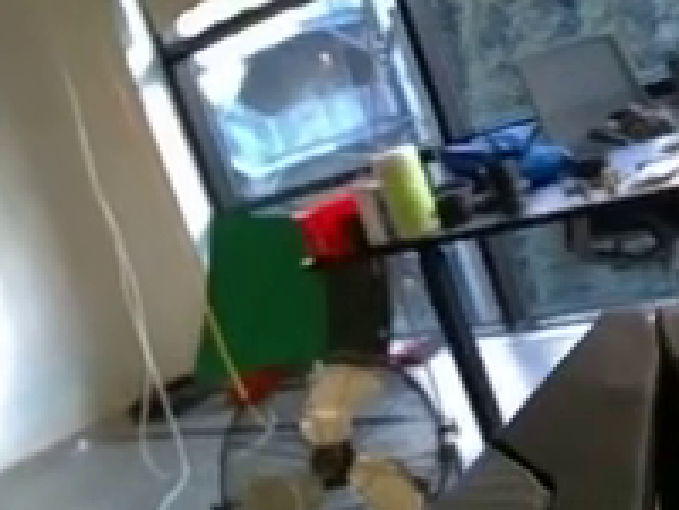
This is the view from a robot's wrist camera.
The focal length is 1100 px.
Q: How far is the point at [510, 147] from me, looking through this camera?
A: 3.1 meters
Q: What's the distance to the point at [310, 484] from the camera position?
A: 3.1 meters
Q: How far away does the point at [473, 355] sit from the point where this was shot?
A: 3.3 meters
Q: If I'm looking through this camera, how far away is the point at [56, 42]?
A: 5.3 meters
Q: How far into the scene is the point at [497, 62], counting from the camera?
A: 4.4 meters
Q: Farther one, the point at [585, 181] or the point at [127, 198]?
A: the point at [127, 198]
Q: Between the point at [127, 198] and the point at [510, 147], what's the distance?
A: 2.8 meters
